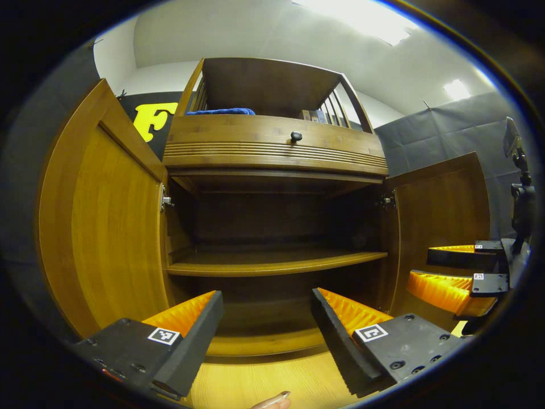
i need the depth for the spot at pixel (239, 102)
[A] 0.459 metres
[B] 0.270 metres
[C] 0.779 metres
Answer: [C]
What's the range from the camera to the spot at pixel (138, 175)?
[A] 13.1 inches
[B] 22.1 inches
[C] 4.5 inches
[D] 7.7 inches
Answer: [D]
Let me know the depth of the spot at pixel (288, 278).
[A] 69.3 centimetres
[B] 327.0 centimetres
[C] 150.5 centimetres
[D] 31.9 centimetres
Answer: [A]
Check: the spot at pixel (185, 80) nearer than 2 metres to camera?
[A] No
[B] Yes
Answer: [B]
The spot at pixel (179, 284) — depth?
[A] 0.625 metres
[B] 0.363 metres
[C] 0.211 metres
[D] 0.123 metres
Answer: [B]
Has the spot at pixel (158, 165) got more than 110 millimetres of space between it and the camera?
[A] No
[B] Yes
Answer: [B]
